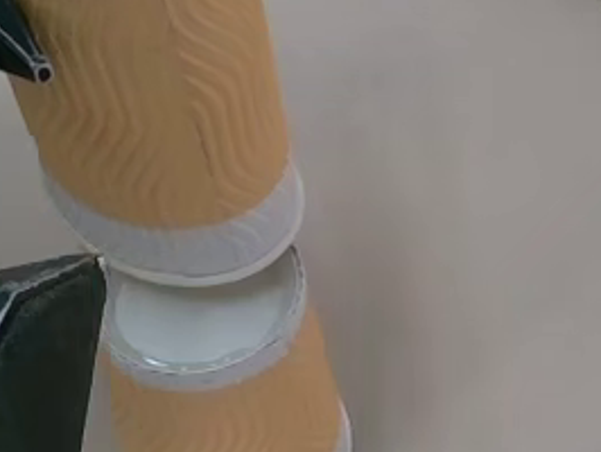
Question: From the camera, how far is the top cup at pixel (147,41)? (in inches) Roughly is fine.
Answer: 6 in

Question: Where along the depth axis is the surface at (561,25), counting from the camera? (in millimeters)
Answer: 407 mm

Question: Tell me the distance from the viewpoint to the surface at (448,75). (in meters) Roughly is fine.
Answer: 0.39 m

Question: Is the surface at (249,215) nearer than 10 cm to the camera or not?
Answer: no

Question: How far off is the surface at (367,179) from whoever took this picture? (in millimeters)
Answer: 348 mm

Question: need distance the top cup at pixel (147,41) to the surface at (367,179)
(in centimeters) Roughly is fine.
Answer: 19 cm

